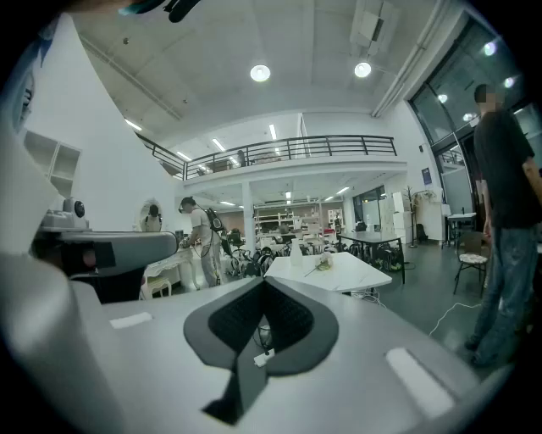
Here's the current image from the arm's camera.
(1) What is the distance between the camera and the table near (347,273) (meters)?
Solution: Roughly 0.660 meters
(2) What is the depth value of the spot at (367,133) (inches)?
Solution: Roughly 129.2 inches
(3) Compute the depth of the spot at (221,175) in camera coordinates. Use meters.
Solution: Roughly 3.746 meters
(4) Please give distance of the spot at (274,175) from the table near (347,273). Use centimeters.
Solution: Roughly 326.1 centimeters
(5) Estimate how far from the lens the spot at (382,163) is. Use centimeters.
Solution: Roughly 298.1 centimeters
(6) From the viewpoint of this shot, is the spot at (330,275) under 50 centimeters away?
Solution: No
